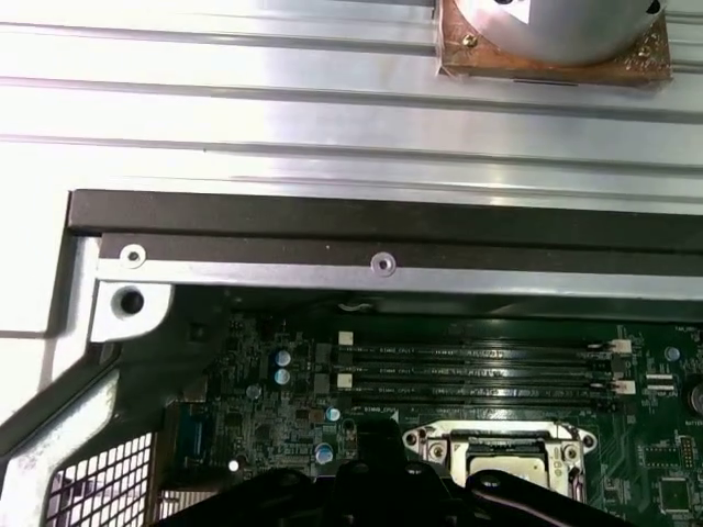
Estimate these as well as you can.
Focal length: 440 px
Prompt: Could you check which is nearer to the camera, point (389, 168) or point (165, 250)?
a) point (165, 250)
b) point (389, 168)
Response: a)

Prompt: What depth would a depth sensor at the camera report for point (554, 418)?
a) 0.497 meters
b) 0.227 meters
Response: b)

Prompt: is point (511, 158) nearer to camera compared to point (672, 449)
a) Yes
b) No
Response: b)

Prompt: How far off is point (687, 360) from whoever took this picture?
a) 0.239 meters
b) 0.458 meters
Response: a)

